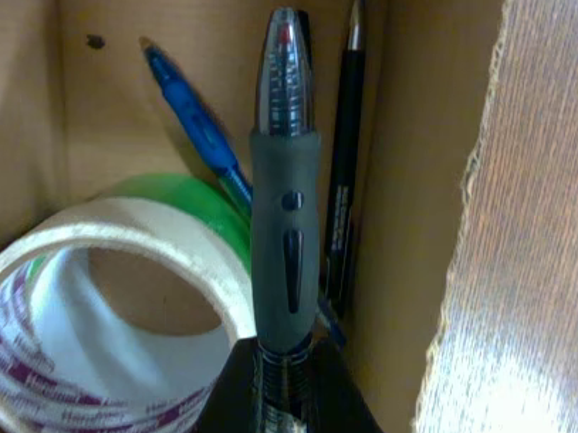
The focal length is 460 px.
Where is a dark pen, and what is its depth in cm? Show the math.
Position in the image: (338, 234)
Opposite edges: (334, 308), (354, 0)
Apparent size = √((354 - 334)² + (308 - 0)²) = 309 px
Physical size ≈ 13.3 cm
Depth = focal length × physical size / apparent size = 460 × 13.3 / 309 = 19.8 cm
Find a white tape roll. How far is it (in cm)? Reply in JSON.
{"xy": [91, 385], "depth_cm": 17.7}
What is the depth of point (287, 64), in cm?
7.5
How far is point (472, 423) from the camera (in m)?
0.24
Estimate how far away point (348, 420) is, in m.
0.06
